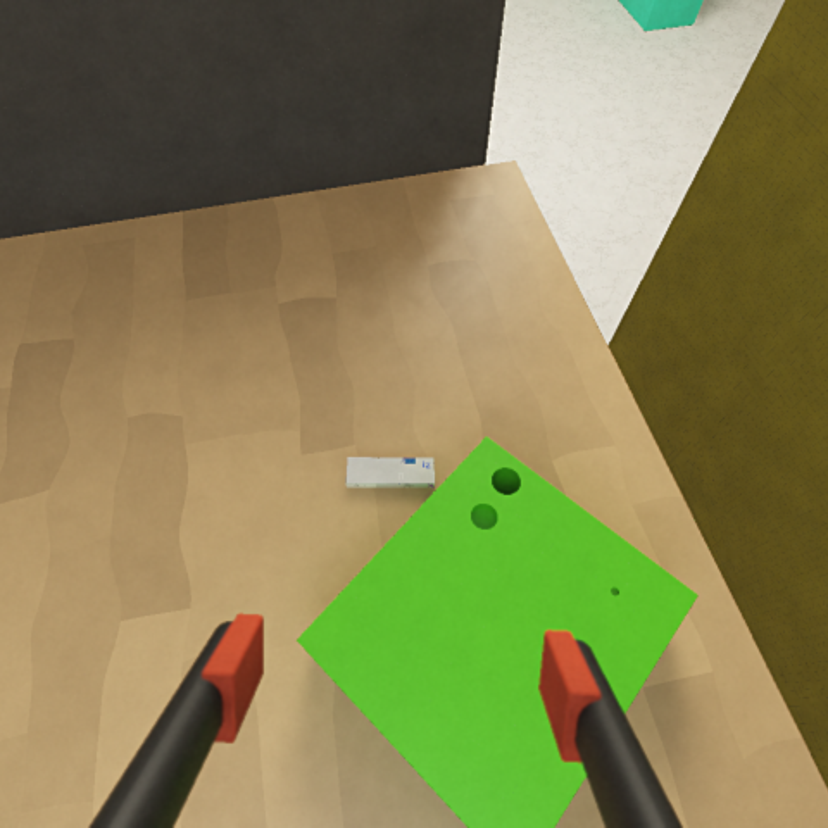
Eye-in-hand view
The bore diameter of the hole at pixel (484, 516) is 1.9 cm.
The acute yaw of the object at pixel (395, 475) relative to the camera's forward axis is 89 degrees.
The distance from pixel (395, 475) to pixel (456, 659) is 15.5 cm.
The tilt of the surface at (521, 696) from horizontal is 0 degrees.
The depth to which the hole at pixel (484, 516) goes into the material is 1.1 cm.
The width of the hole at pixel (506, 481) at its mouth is 2.1 cm.
